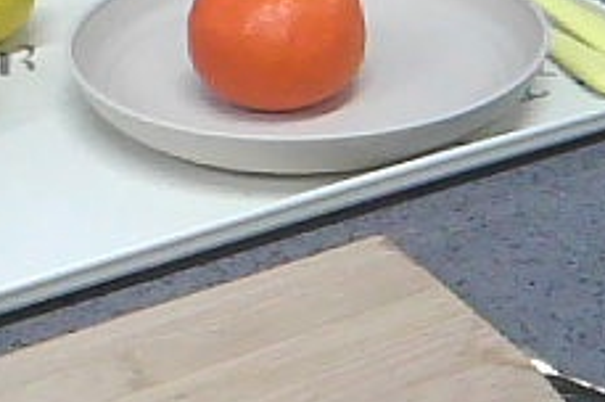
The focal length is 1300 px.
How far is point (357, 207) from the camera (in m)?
0.46
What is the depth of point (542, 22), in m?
0.53
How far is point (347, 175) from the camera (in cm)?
47.0
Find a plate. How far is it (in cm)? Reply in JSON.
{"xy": [458, 43], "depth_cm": 57.5}
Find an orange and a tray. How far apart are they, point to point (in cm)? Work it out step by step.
Orange: pixel (276, 33), depth ≈ 48.3 cm
Tray: pixel (30, 204), depth ≈ 45.5 cm
Offset in the image plane ≈ 10.6 cm
Depth offset = 48.3 - 45.5 = 2.8 cm
Total distance = √(offset in the image plane² + depth offset²) = √(10.6² + 2.8²) = 11.0 cm
